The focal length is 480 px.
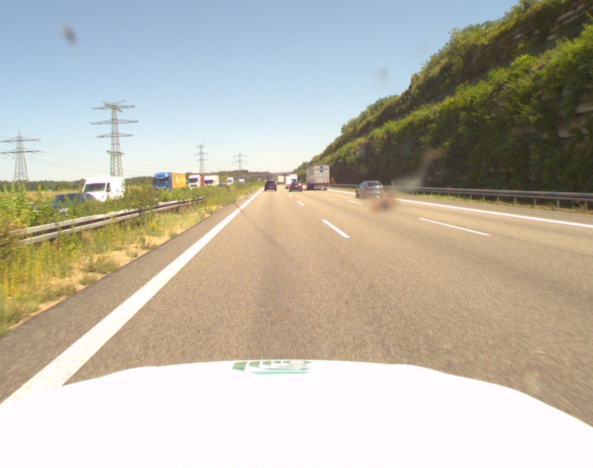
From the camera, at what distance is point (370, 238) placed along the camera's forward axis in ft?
41.4

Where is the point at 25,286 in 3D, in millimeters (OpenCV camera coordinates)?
(-3770, 707, 6593)

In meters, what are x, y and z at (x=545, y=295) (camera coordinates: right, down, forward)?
(3.15, 0.74, 6.58)

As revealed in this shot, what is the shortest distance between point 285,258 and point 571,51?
26522 mm

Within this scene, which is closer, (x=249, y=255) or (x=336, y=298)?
(x=336, y=298)

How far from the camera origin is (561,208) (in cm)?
2277

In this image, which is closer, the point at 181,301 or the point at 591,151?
the point at 181,301

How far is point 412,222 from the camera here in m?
17.5

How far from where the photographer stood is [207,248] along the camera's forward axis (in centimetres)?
1111

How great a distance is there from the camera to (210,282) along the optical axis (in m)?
7.44

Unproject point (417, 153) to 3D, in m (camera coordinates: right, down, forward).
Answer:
(13.45, -9.18, 55.12)

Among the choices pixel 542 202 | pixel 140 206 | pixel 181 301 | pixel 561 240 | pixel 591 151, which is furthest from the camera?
pixel 542 202

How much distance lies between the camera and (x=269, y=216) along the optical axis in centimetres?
2160

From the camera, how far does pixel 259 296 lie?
21.4 ft

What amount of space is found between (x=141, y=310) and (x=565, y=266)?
6895mm

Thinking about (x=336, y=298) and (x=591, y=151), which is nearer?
(x=336, y=298)

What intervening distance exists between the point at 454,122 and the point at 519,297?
136ft

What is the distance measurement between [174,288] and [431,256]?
5.21 meters

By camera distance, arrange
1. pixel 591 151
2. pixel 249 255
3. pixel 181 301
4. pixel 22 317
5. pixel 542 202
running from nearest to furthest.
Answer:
pixel 22 317
pixel 181 301
pixel 249 255
pixel 591 151
pixel 542 202

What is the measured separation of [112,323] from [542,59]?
34.8 metres

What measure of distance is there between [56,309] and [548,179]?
29.3 metres

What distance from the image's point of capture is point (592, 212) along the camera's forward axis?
2048cm

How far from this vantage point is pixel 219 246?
37.9ft
